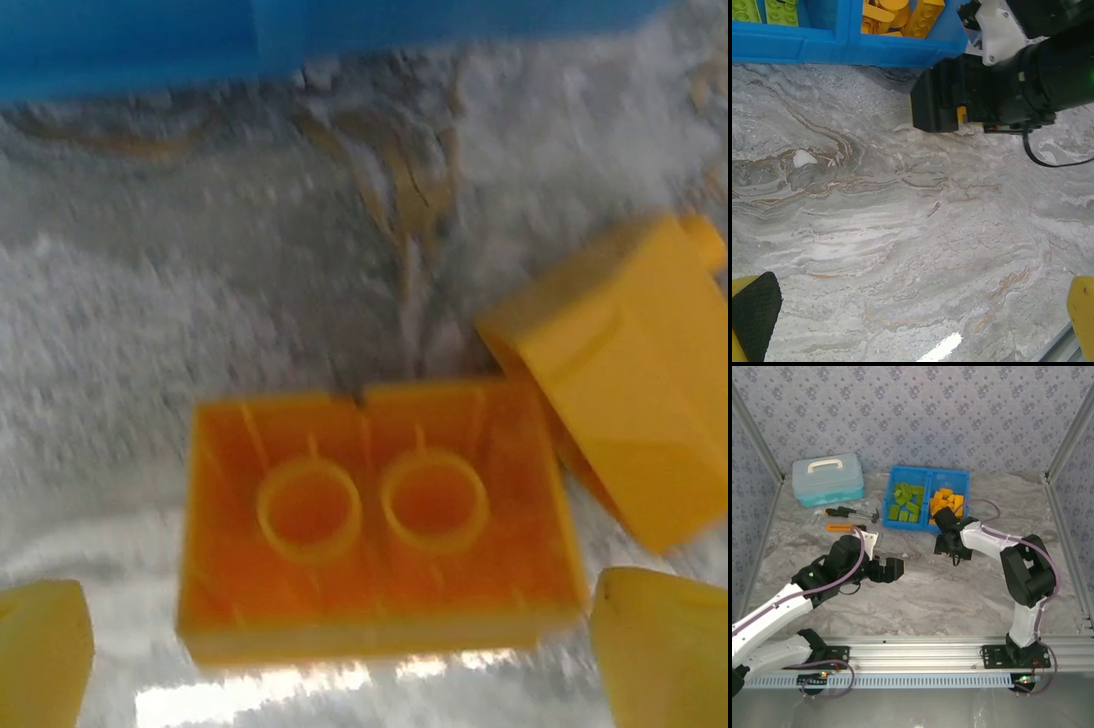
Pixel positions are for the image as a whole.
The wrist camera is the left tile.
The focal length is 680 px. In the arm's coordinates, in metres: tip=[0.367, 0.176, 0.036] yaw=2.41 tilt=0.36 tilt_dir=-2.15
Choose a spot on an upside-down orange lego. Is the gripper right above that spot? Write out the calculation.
Upside-down orange lego: pixel (375, 532)
Where the gripper would land: (340, 606)
Error right in the image ≈ 0.005 m
Error up in the image ≈ 0.012 m
Image right, in the arm's axes = (cos(yaw), sin(yaw)) = (cos(2.41), sin(2.41)) = (-0.744, 0.668)
Image up, in the arm's axes = (-sin(yaw), cos(yaw)) = (-0.668, -0.744)
Move = error right * image right + error up * image up = 0.005 * (-0.744, 0.668) + 0.012 * (-0.668, -0.744) = (-0.012, -0.006) m
Target = tip + move = (0.367, 0.176) + (-0.012, -0.006) = (0.355, 0.170) m
Length of the move = sqrt((-0.012)^2 + (-0.006)^2) = 0.013 m
Lined up (within 0.02 m)? 0.013 < 0.02, so yes
